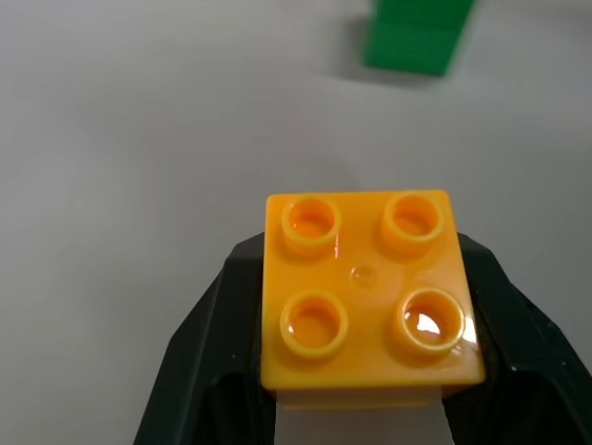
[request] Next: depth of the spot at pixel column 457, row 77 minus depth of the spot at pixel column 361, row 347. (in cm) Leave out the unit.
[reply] 8.0
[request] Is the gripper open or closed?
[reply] The gripper's jaws are apart, with a block between them.
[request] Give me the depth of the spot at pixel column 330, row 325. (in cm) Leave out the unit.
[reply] 6.5
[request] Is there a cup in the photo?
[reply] No, there is no cup in view.
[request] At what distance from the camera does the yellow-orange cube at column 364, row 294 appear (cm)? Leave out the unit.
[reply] 6.7
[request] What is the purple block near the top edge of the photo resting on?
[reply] The block near the top edge is green, not purple, and it rests on a plain grey surface.
